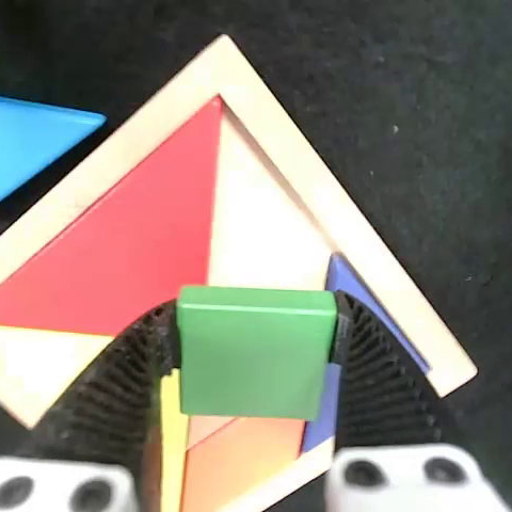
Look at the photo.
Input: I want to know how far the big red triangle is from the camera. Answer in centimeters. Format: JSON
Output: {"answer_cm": 13.7}
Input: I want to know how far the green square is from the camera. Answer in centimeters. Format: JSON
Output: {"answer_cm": 12.3}
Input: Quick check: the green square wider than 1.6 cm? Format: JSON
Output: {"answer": true}
